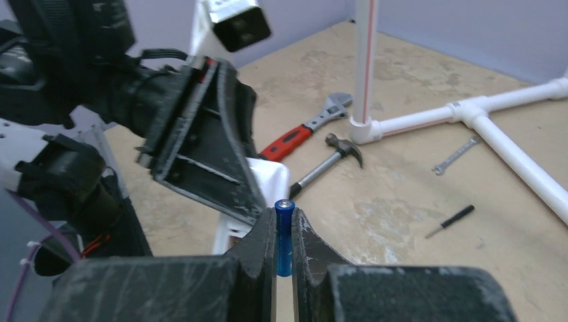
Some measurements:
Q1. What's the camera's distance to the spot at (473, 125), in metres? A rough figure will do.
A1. 0.46 m, roughly.

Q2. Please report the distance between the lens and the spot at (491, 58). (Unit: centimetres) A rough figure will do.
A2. 60 cm or so.

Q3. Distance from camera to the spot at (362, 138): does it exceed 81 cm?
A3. no

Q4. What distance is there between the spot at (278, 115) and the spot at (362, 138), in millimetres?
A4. About 181 mm apart.

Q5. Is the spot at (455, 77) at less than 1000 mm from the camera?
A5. yes

